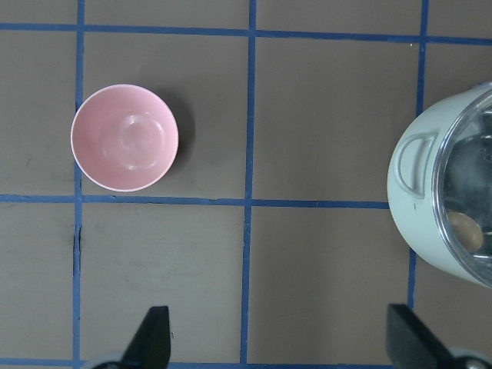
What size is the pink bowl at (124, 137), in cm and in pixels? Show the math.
True span ≈ 13.4 cm
Opposite edges: (124, 84), (124, 191)
Apparent span = 191 - 84 = 107 px
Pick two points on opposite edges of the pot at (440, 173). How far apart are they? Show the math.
True span ≈ 20.0 cm
Opposite edges: (439, 101), (439, 268)
Apparent span = 268 - 101 = 167 px
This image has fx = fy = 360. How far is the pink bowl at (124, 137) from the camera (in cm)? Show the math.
Depth = focal length * true span / apparent span = 360 * 13.4 / 107 = 45.1 cm
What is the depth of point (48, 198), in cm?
50.3
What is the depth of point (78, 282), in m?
0.51
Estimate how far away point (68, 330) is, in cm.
50.8
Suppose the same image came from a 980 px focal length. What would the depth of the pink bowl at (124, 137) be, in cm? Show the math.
Depth = focal length * true span / apparent span = 980 * 13.4 / 107 = 122.7 cm
